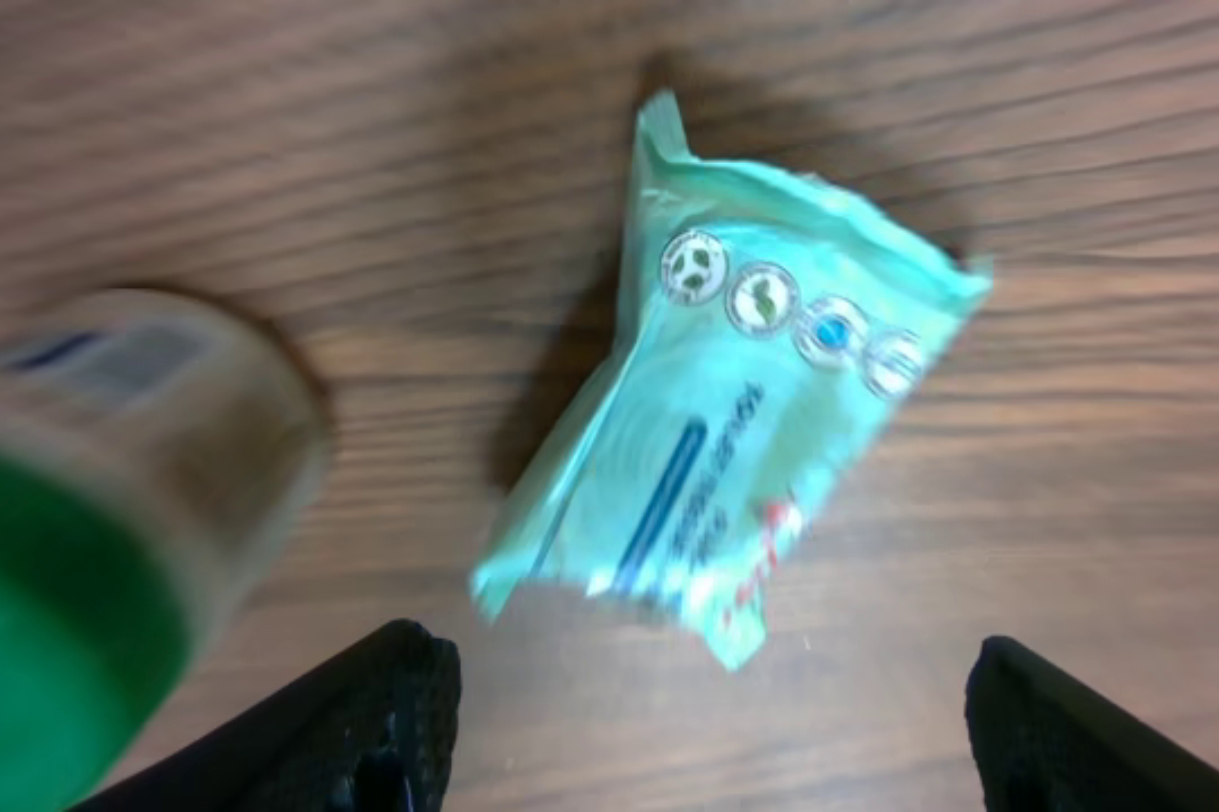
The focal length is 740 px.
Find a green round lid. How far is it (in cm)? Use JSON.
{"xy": [84, 632], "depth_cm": 10.8}
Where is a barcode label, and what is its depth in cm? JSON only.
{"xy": [125, 368], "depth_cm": 13.4}
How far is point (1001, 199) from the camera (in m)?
0.16
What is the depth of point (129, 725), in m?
0.12
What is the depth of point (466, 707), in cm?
23.4
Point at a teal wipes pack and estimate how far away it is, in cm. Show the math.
Position in the image: (797, 305)
Opposite edges: (601, 595), (824, 182)
Size in the image = √((824 − 601)² + (595 − 182)²) = 469 px
Physical size ≈ 9.9 cm
Depth = focal length × physical size / size in the image = 740 × 9.9 / 469 = 15.6 cm
